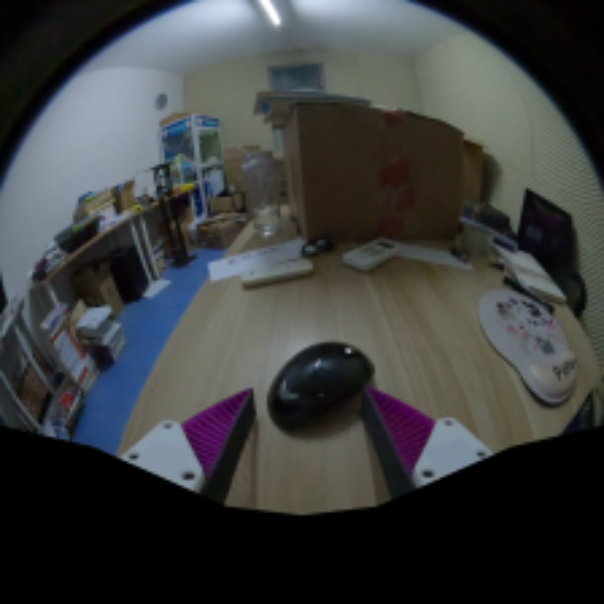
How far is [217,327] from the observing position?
0.985 ft

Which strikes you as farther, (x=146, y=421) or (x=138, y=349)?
(x=138, y=349)

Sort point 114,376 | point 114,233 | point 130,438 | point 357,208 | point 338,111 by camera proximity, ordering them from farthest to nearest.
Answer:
point 114,233, point 114,376, point 357,208, point 338,111, point 130,438

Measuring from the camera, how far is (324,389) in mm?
174

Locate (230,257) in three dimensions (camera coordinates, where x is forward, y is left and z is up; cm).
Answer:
(49.1, 15.6, 9.5)

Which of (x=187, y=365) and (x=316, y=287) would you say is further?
(x=316, y=287)

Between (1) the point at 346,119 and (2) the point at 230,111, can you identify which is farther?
(2) the point at 230,111

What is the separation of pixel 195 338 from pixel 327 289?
0.203m

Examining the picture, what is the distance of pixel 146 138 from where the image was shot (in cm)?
205.5

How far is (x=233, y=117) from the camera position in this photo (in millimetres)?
2839

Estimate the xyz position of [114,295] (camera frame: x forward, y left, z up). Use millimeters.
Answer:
(1577, 1654, 54)

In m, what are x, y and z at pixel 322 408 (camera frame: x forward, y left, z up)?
(0.171, -0.015, -0.084)

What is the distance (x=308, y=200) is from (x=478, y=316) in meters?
0.380

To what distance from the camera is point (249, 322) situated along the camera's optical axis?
1.000ft

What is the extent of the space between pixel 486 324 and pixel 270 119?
63.7 cm

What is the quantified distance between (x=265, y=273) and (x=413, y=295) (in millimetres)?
241

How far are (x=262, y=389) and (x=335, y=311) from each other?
0.145 meters

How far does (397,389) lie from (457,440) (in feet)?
0.443

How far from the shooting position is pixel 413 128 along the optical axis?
357mm

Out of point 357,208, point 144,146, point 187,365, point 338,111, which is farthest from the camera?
point 144,146

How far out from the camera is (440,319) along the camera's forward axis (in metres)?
0.279

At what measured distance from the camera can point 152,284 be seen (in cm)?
202.7

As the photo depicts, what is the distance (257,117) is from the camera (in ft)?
9.344
